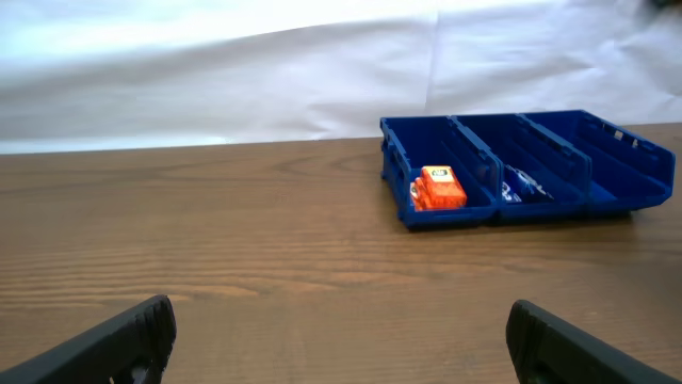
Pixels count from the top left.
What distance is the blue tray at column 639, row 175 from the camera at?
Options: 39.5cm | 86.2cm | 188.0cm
39.5cm
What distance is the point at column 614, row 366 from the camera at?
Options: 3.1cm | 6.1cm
6.1cm
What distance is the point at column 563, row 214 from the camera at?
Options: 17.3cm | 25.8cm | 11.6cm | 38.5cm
38.5cm
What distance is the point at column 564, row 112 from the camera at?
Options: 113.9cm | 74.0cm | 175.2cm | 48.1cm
48.1cm
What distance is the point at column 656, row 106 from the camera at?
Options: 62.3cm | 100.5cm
62.3cm
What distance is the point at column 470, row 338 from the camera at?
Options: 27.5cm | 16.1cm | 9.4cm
27.5cm
